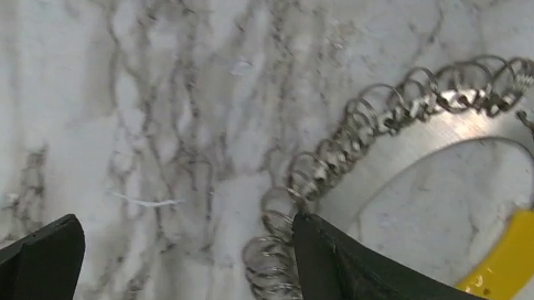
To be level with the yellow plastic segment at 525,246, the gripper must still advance 8 millimeters.
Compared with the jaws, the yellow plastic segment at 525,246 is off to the right.
